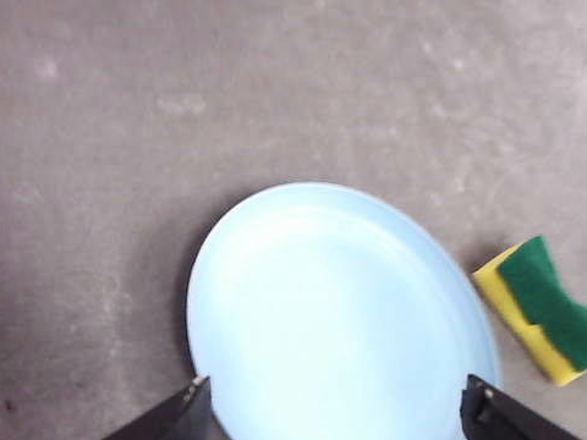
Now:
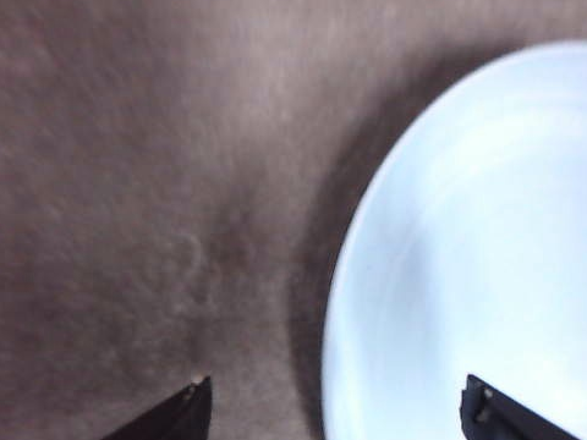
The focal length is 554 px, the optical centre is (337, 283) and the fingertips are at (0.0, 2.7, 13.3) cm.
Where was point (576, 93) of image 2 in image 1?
[319, 209]
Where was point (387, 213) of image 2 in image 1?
[214, 263]
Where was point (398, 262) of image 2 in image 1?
[223, 290]
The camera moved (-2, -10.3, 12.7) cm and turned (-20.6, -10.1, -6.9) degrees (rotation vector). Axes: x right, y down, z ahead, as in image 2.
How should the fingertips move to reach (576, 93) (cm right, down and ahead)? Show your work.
In image 1: (319, 209)
Lens distortion: small
With the camera's turn undone = (319, 209) rotated by (20.6, 10.1, 6.9) degrees = (446, -12)
Parallax in x = 446 - 576 = -130 px
Pixels from centre = 446 - 337 = 109 px
Depth = (focal length × move right - pixels from centre × move ahead) / parallax = (554 × (-2) - 109 × 12.7) / (-130) = (-1108 - 1384.3) / (-130) = -2492.3 / (-130) = 19.2 cm
Right of the camera = (x - centre x) × depth / focal length = (576 - 337) × 19.2 / 554 = 8.3 cm
Down from the camera = (y - centre y) × depth / focal length = (93 - 283) × 19.2 / 554 = -6.6 cm
Offset = (right, down, depth) - fingertips = (8.3, -6.6, 19.2) - (0.0, 2.7, 13.3) = (8.3, -9.3, 5.9) cm
Between the fingers? no
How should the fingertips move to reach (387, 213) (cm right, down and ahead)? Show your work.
In image 1: (214, 263)
Lens distortion: small
With the camera's turn undone = (214, 263) rotated by (20.6, 10.1, 6.9) degrees = (324, 45)
Parallax in y = 45 - 213 = -168 px
Pixels from centre = 45 - 283 = -238 px
Depth = (focal length × move down - pixels from centre × move ahead) / parallax = (554 × (-10.3) - (-238) × 12.7) / (-168) = (-5706.2 - (-3022.6)) / (-168) = -2683.6 / (-168) = 16.0 cm
Right of the camera = (x - centre x) × depth / focal length = (387 - 337) × 16.0 / 554 = 1.4 cm
Down from the camera = (y - centre y) × depth / focal length = (213 - 283) × 16.0 / 554 = -2.0 cm
Offset = (right, down, depth) - fingertips = (1.4, -2.0, 16.0) - (0.0, 2.7, 13.3) = (1.4, -4.7, 2.7) cm
Between the fingers? no
